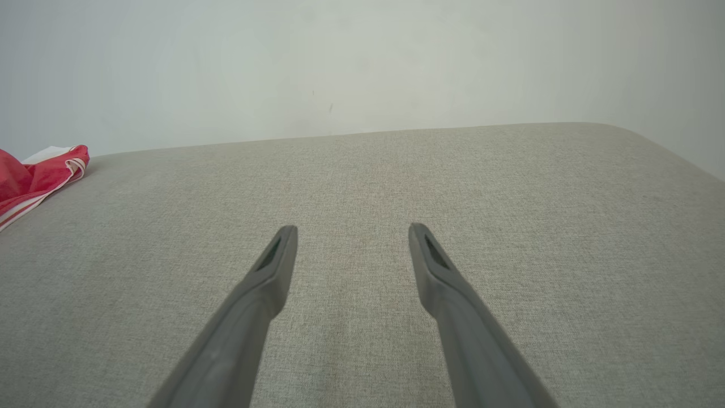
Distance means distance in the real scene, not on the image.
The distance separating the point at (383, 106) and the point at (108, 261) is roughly 54.7 cm.
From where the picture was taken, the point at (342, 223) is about 25.0 cm away.
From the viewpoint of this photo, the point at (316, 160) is 36.0 cm away.
